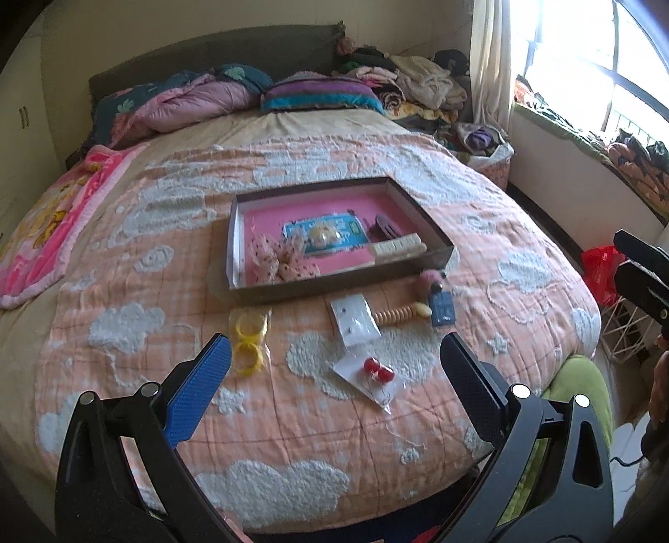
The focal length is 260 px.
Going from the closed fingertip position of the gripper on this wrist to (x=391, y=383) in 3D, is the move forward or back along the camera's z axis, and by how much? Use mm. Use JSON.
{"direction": "forward", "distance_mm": 112}

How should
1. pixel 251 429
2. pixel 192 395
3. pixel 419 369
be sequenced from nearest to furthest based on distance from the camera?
1. pixel 192 395
2. pixel 251 429
3. pixel 419 369

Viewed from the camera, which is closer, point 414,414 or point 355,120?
point 414,414

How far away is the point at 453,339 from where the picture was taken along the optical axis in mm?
100

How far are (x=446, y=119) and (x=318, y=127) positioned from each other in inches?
49.38

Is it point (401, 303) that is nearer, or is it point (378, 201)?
point (401, 303)

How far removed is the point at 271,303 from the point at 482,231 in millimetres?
396

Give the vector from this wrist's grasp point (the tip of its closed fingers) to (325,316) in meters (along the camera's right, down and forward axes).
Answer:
(-0.009, 0.025, 0.167)

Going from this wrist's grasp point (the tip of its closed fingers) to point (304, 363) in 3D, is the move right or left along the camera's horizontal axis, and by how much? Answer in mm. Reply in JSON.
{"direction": "left", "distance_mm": 31}

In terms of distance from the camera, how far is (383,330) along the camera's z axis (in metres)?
0.294

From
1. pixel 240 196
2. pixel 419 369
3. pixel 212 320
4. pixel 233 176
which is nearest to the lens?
pixel 419 369

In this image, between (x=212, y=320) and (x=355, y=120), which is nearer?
(x=212, y=320)

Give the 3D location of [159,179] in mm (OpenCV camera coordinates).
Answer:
(-481, -238, 562)

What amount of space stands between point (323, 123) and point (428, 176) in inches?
21.28

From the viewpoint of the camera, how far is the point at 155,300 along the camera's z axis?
29.7cm

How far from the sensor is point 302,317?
295mm

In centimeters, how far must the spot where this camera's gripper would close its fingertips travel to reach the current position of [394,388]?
15.6

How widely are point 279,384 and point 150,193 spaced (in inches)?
22.70

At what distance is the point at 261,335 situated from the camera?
10.39 inches

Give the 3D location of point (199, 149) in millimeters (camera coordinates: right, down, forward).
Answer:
(-418, -362, 665)

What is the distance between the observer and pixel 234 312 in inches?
11.04

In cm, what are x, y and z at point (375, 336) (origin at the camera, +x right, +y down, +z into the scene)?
(4.4, 7.6, 26.6)

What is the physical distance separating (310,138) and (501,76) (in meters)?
1.591

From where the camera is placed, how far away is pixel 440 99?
1384 millimetres

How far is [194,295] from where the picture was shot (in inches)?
12.12

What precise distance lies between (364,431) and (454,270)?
260 mm

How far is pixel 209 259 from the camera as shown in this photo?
14.03 inches
